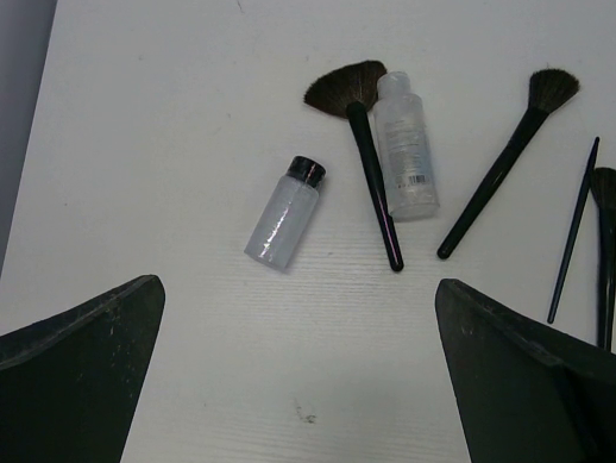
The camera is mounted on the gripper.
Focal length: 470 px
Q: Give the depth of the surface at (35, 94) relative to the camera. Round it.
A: 18 in
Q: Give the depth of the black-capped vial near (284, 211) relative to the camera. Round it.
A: 14 in
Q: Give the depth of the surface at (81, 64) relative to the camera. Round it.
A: 18 in
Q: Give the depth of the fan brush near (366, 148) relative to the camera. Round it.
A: 15 in
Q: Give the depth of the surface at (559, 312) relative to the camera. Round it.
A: 14 in
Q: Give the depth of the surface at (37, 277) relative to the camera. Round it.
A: 16 in
